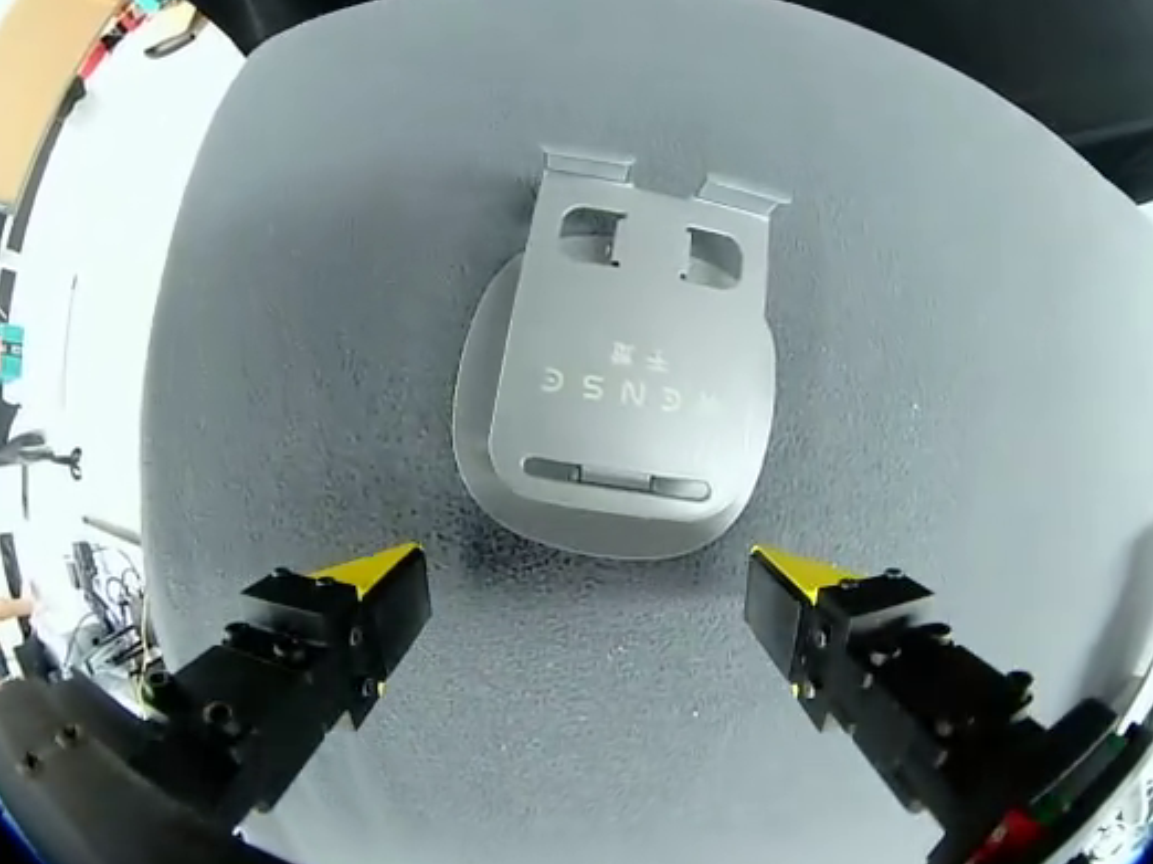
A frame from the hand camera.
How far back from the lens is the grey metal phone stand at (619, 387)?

10.2 centimeters

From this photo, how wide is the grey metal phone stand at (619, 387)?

8.3 centimeters

